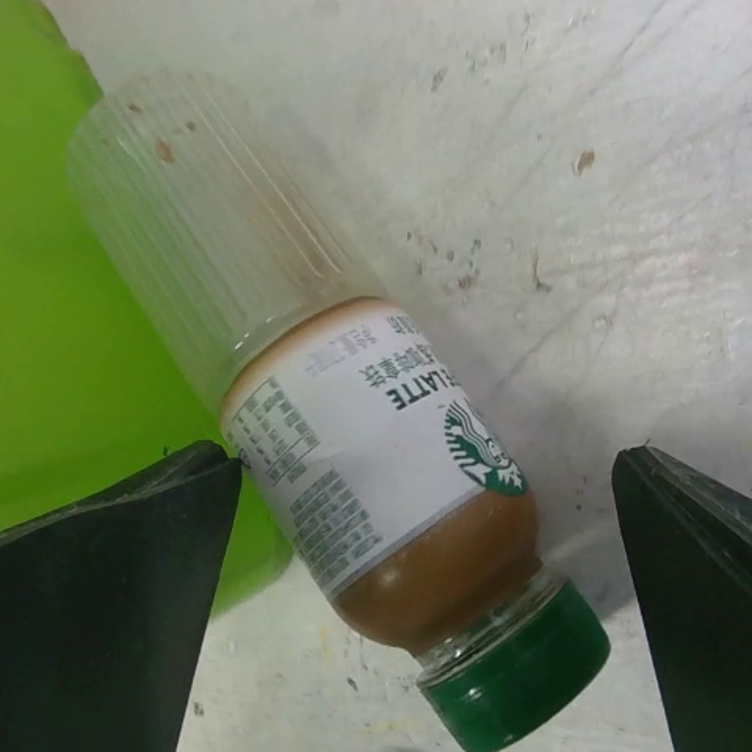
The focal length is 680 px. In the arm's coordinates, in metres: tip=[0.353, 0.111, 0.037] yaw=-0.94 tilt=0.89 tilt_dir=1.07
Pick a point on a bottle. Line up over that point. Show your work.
Bottle: at (386, 470)
Spot straight below the gripper: (424, 458)
Gap right in the picture ~ 0.004 m
Gap up in the picture ~ 0.002 m
Picture right, in the arm's axes = (cos(yaw), sin(yaw)) = (cos(-0.94), sin(-0.94)) = (0.590, -0.808)
Picture up, in the arm's axes = (-sin(yaw), cos(yaw)) = (0.808, 0.590)
Move = gap right * picture right + gap up * picture up = 0.004 * (0.590, -0.808) + 0.002 * (0.808, 0.590) = (0.004, -0.002) m
Target = tip + move = (0.353, 0.111) + (0.004, -0.002) = (0.357, 0.109) m
Distance to move = sqrt(0.004**2 + (-0.002)**2) = 0.004 m
Lined up before moving (within 0.02 m)? 0.004 < 0.02, so yes
